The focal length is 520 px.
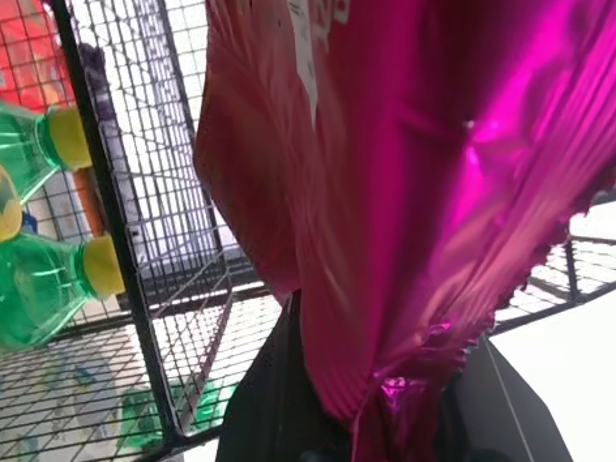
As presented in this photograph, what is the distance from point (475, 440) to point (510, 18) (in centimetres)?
4.5

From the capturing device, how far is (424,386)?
0.207ft

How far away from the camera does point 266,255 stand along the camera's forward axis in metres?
0.124

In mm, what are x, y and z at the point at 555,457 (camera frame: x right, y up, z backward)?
(29, -27, -59)

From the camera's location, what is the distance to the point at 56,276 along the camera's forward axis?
9.84 inches

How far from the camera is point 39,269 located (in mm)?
245

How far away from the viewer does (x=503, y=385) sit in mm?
66

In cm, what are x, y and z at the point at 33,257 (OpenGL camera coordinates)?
(-13.2, -1.3, -24.7)

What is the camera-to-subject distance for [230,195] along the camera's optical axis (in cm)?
13.4

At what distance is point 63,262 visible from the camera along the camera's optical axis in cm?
25.6

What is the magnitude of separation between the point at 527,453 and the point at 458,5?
4.9 centimetres

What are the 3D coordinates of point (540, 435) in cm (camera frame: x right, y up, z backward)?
(2.8, -2.5, -6.1)

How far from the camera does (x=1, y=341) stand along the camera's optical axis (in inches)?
9.07

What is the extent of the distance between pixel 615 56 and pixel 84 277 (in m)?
0.255

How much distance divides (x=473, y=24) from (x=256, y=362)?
4.9 cm

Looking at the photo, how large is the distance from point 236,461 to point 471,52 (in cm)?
5.0

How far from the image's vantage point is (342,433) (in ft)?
0.205
